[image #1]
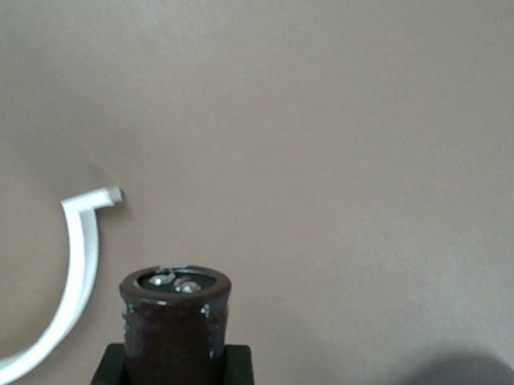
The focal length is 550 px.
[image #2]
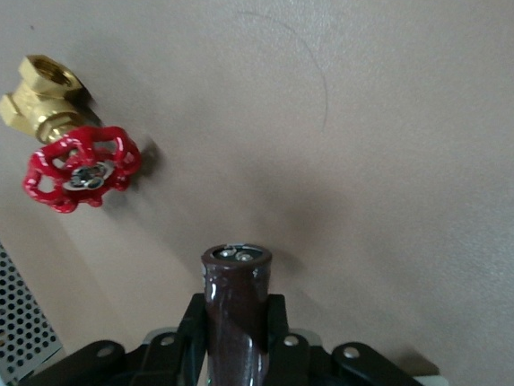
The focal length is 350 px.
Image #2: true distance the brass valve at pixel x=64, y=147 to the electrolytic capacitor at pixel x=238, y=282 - 8.9 cm
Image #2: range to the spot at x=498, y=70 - 13.4 cm
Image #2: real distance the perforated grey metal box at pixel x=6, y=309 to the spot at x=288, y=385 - 20.3 cm
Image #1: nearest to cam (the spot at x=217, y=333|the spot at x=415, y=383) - the spot at x=217, y=333
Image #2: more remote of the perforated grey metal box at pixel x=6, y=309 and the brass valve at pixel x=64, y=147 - the perforated grey metal box
